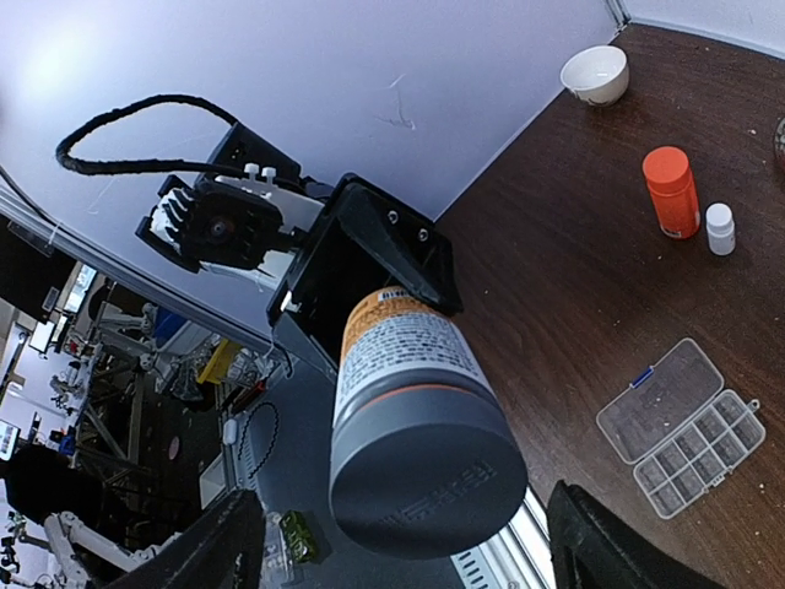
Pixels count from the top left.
Input: To centre the small white bottle at (720, 227) by extending the frame, which side should I extend, left or right? Format: JSON
Output: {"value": "right"}
Input: Placing a thin print of this photo face down on a lightbox and looking down through the paper, which side would the orange-capped bottle at (666, 166) appear on: right or left? Format: JSON
Output: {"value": "left"}
